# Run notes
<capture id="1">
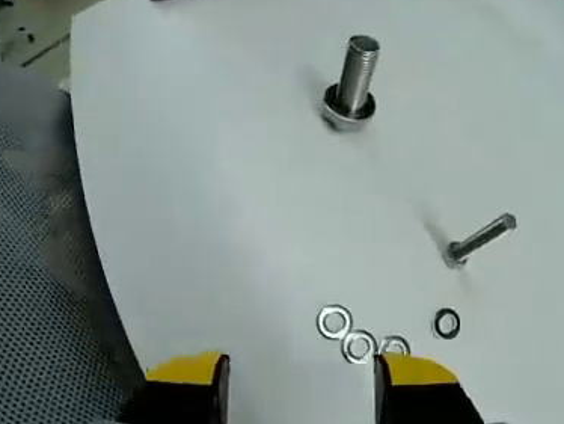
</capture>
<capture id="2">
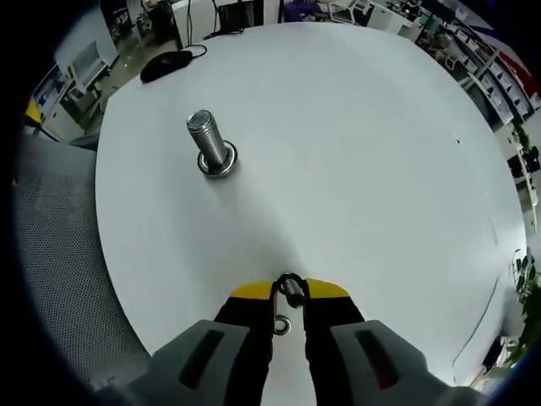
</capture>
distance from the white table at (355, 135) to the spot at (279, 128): 9 centimeters.
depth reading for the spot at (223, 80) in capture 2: 20 centimeters.
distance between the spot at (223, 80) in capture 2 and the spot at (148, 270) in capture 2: 25 centimeters.
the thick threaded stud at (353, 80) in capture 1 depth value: 18 centimeters.
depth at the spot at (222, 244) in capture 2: 14 centimeters.
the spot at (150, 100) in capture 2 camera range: 19 centimeters.
